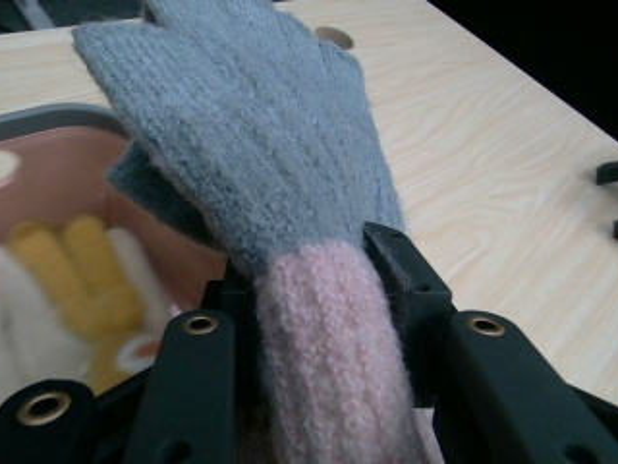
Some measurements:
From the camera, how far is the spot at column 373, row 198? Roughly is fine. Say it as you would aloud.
twelve centimetres

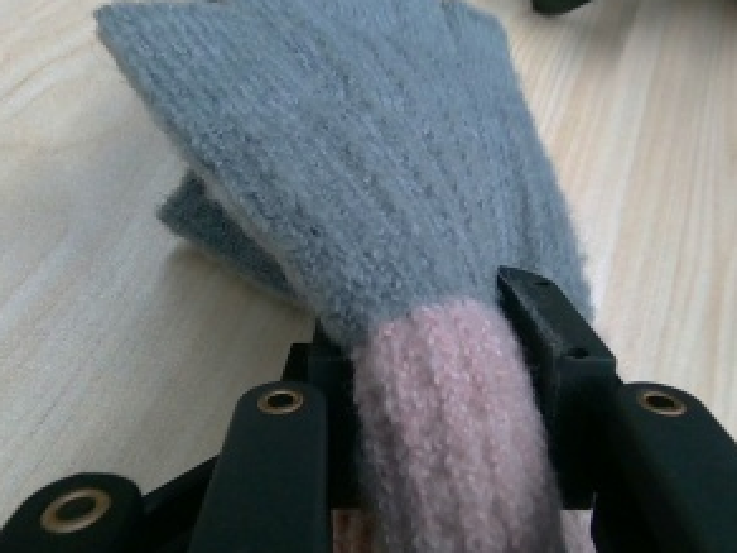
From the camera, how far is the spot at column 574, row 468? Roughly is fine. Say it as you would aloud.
eight centimetres

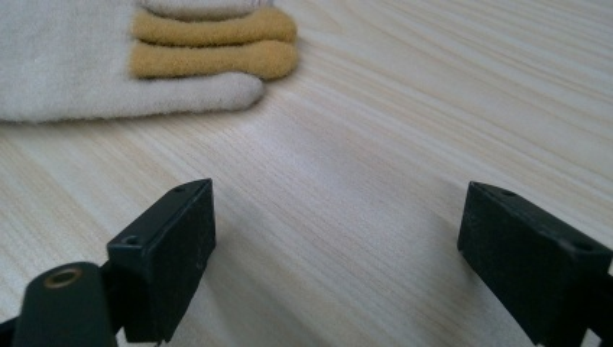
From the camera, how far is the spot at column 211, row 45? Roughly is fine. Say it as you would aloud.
fourteen centimetres

